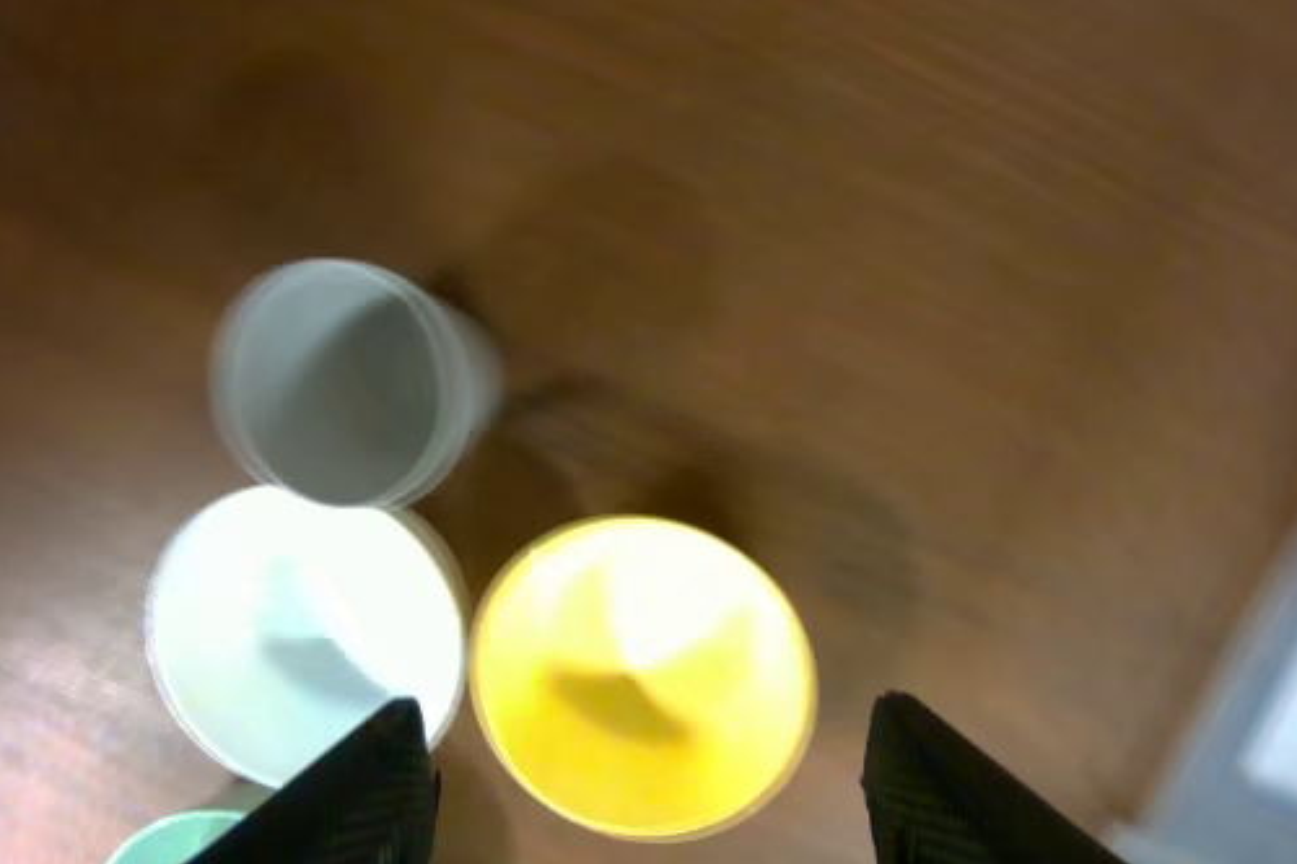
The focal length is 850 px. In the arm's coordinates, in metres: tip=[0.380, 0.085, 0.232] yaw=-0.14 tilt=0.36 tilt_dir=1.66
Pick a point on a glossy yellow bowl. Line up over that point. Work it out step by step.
Glossy yellow bowl: pixel (642, 652)
Where the gripper would land: (709, 467)
Gap right in the picture ~ -0.026 m
Gap up in the picture ~ -0.077 m
Picture right, in the arm's axes = (cos(yaw), sin(yaw)) = (cos(-0.14), sin(-0.14)) = (0.990, -0.140)
Picture up, in the arm's axes = (-sin(yaw), cos(yaw)) = (0.140, 0.990)
Move = gap right * picture right + gap up * picture up = -0.026 * (0.990, -0.140) + (-0.077) * (0.140, 0.990) = (-0.037, -0.073) m
Target = tip + move = (0.380, 0.085) + (-0.037, -0.073) = (0.343, 0.012) m
Length of the move = sqrt((-0.037)**2 + (-0.073)**2) = 0.082 m
Lined up before the move (within 0.02 m)? 0.082 >= 0.02, so no
